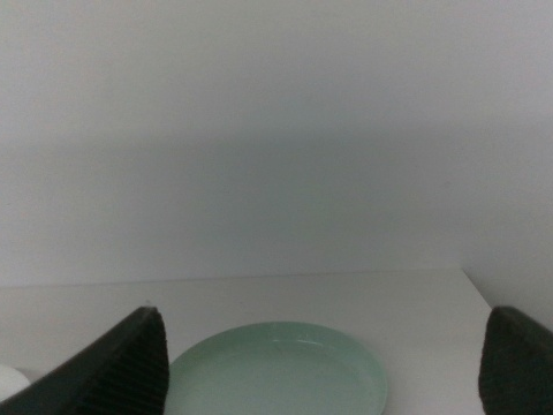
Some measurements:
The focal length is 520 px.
Prompt: Identify the one closer to the camera: the green bowl at x=273, y=371 or the point at x=325, y=294.
Response: the green bowl at x=273, y=371

Prompt: Kindly provide the distance between the green bowl at x=273, y=371 and the point at x=499, y=342. Use centimetres.
Response: about 38.6 cm

Prompt: quick q: the point at x=169, y=37 under 30 cm from the cam?
Response: nope

Prompt: In three-dimensional space, how far apart are the point at x=392, y=321 and the point at x=169, y=37 in centimetres?
Response: about 39.7 cm

Prompt: Of the point at x=499, y=342 and the point at x=462, y=288, is the latter farther from the camera?
Response: yep

Prompt: Find the distance between the point at x=160, y=24 and the camera. Use centimetres.
Response: about 58.8 cm

Prompt: Give an estimate of the distance between the point at x=325, y=294 and the point at x=351, y=364. Use centimetres.
Response: about 15.6 cm

Prompt: Could you figure out which of the point at x=351, y=364 and the point at x=392, y=321 is farther away?
Response: the point at x=392, y=321

